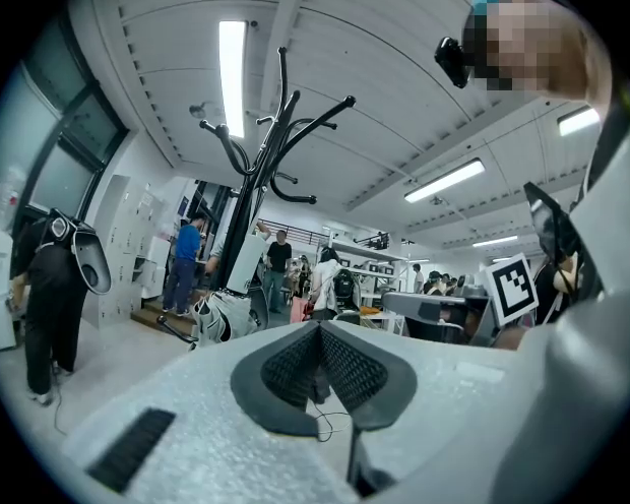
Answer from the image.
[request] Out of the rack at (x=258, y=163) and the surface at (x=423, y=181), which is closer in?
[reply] the rack at (x=258, y=163)
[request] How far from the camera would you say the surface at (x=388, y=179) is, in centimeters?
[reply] 215.6 centimeters
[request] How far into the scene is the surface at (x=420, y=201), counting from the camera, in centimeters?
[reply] 256.9 centimeters
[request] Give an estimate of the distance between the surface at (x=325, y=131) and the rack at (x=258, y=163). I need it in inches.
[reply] 72.6 inches
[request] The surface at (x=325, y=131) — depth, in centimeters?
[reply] 157.6 centimeters
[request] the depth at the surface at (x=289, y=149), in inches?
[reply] 11.0 inches
